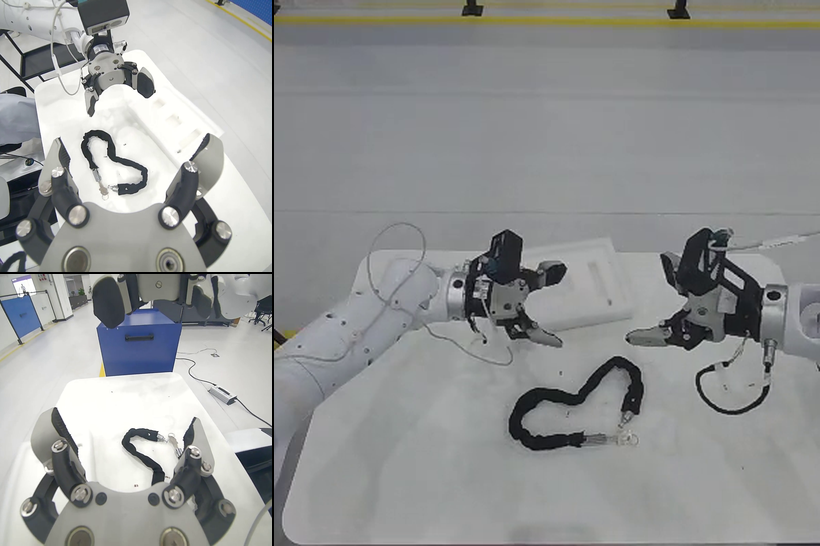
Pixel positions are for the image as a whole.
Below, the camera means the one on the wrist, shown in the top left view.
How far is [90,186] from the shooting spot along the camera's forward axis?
16.01 inches

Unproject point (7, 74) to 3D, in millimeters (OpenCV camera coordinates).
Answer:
(-1688, -795, 1382)

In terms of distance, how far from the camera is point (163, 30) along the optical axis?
64.72 inches

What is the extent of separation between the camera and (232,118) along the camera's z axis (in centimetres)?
115.7

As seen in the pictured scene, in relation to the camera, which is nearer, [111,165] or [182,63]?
[111,165]

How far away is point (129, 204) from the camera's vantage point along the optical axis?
1.282 feet

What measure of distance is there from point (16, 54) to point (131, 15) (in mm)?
1903

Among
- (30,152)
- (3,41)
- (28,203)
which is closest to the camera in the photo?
(28,203)

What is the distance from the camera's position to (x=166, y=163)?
0.438 m

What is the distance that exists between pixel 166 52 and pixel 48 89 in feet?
4.885

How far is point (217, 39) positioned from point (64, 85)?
2124 millimetres

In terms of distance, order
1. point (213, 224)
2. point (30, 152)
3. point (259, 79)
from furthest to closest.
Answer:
point (259, 79)
point (30, 152)
point (213, 224)

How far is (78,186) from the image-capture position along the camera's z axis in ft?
1.328

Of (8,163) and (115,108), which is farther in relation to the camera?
(8,163)

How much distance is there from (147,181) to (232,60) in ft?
6.215

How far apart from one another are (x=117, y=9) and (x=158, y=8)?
271.7cm

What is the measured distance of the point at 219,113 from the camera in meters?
1.177

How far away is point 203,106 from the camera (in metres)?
1.202

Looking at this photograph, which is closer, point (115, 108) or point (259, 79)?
point (115, 108)

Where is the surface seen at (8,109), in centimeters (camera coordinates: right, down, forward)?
(-57.0, -11.8, 49.1)

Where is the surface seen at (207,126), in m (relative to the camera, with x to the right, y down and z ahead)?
(0.258, -0.035, 0.446)

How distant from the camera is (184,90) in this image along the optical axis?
1267mm

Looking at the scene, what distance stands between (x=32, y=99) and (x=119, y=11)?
2.158ft
